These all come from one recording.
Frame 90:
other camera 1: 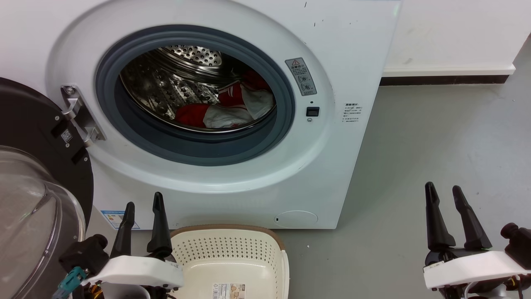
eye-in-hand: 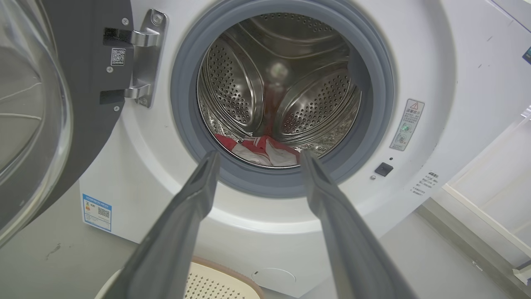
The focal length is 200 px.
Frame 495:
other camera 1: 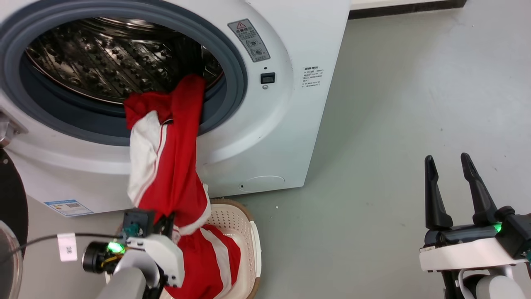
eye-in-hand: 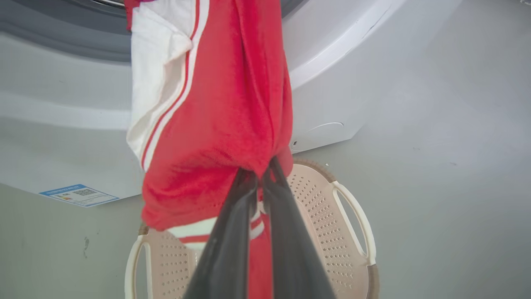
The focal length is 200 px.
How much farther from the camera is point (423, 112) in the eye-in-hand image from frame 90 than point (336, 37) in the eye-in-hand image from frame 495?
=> 7.9 cm
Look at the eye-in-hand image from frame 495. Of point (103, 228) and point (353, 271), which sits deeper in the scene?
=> point (103, 228)
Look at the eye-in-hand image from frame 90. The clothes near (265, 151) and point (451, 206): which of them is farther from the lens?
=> point (451, 206)
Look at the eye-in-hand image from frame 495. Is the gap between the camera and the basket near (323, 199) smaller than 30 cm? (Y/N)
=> N
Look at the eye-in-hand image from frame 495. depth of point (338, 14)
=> 20.7 cm
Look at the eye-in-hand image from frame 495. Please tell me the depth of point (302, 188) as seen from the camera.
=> 39.0 cm
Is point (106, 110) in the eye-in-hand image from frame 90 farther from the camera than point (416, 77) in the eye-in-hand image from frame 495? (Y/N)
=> N
